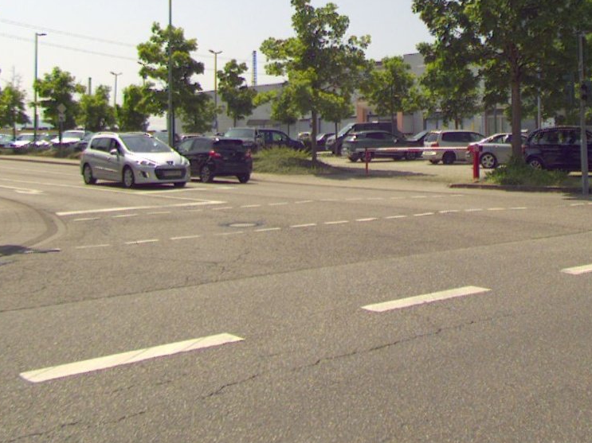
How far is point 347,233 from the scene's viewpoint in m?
11.6

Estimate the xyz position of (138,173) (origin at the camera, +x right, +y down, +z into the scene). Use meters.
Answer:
(-4.27, -1.27, 21.78)

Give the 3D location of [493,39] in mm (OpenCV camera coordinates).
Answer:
(5794, -5131, 22532)

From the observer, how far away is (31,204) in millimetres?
17626

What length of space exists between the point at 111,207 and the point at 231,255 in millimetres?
7141

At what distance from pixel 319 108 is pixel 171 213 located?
15.1 m

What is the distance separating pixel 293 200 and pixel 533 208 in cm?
510

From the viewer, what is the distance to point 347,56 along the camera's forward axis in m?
30.1

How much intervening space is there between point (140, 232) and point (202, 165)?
43.6 feet

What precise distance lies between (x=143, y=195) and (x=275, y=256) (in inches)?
420

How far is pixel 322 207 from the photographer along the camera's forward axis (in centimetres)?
1543

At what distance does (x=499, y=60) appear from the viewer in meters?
24.7

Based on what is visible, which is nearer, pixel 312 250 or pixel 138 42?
pixel 312 250

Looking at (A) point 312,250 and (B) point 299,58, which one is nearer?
(A) point 312,250

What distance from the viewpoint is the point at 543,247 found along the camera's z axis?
10136 mm

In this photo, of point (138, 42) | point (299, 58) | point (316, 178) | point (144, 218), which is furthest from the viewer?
point (138, 42)

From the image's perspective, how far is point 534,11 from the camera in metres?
21.2

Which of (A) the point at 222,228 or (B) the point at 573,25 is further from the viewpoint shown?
(B) the point at 573,25

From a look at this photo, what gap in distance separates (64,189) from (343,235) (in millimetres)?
12555

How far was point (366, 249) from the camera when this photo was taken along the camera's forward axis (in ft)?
33.3

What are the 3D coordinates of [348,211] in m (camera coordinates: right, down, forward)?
(0.98, -0.17, 14.59)

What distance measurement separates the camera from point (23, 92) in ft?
171

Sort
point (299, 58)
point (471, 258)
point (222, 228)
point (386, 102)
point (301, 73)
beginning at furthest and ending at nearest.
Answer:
point (386, 102) → point (299, 58) → point (301, 73) → point (222, 228) → point (471, 258)
